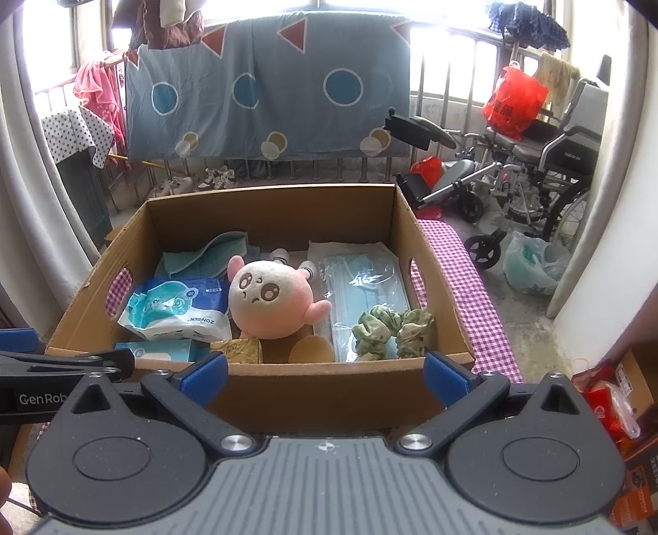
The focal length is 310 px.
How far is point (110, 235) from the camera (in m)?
1.058
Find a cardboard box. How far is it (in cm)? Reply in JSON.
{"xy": [275, 396], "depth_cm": 19.9}
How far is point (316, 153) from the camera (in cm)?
159.1
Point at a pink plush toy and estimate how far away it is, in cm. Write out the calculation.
Location: (270, 296)
Opposite edges: (228, 301), (311, 289)
Span in pixels = sqrt((311 - 228)^2 + (301 - 289)^2) = 84 px
True span ≈ 8.7 cm
Distance = focal length * true span / span in pixels = 310 * 8.7 / 84 = 32.1 cm
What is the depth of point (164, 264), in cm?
37.8
